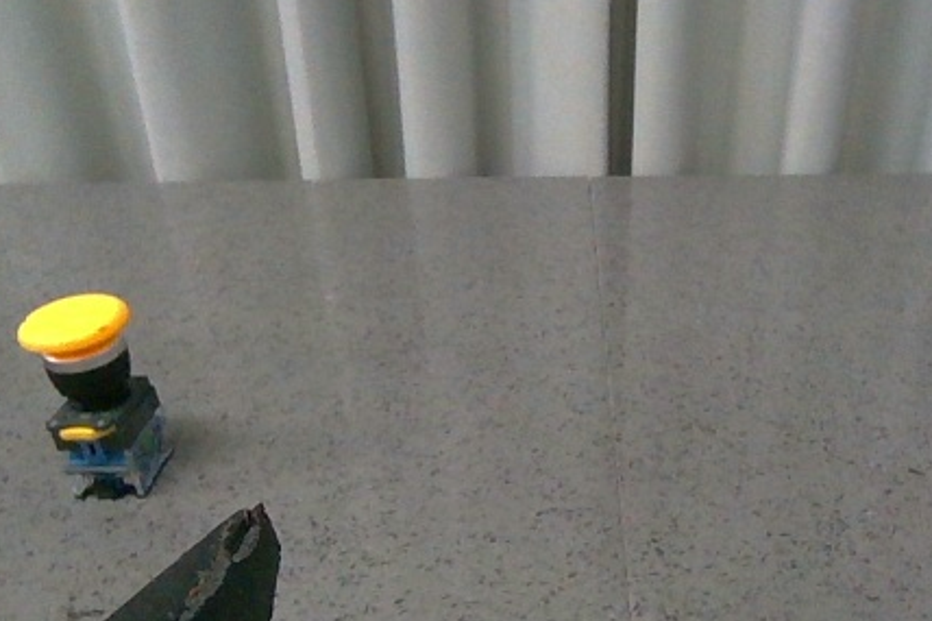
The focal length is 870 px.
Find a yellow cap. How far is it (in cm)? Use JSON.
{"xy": [77, 325], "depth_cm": 31.5}
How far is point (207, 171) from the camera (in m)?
0.69
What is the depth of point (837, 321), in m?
0.47
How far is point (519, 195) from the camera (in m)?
0.63
